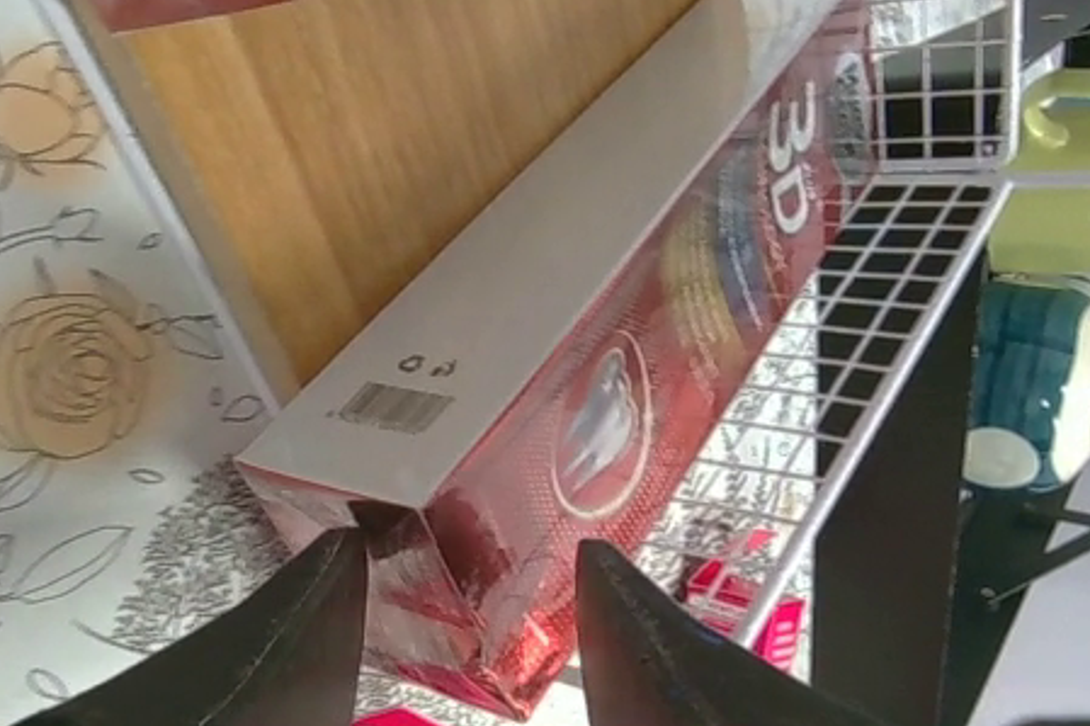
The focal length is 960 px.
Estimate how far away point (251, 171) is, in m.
0.152
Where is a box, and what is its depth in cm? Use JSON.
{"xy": [525, 409], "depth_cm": 14.9}
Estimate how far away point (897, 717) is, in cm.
36.6
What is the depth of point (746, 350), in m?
0.208
